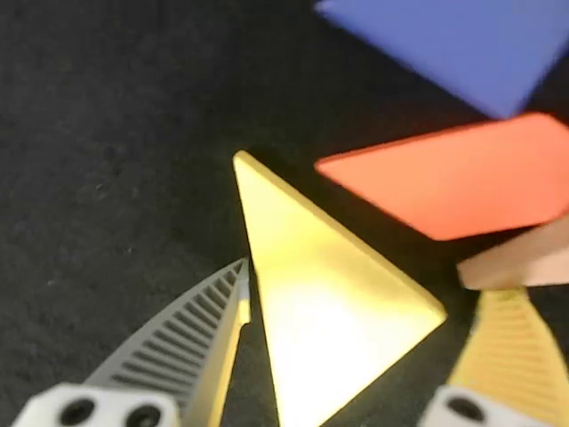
Can you tell how much farther the camera is from pixel (70, 187) than from pixel (465, 58)? (Unit: inches)
Answer: 1.1 in
What's the camera depth reading for the yellow triangle @ (324, 311)? (Unit: inches)
Answer: 4.2 in
Work out how far pixel (381, 374) is from the camera's viewpoint. (Unit: inches)
Answer: 4.6 in
Is pixel (258, 102) less than 1.8 in out from the lens?
Answer: no
What's the z-distance of pixel (138, 212) from the camera? (Unit: inches)
Answer: 4.1 in
Would you say pixel (192, 348) sits under 7 in away from the camera?
Answer: yes
So how far away from us is pixel (332, 156) in this picture? (Unit: inches)
Answer: 3.6 in
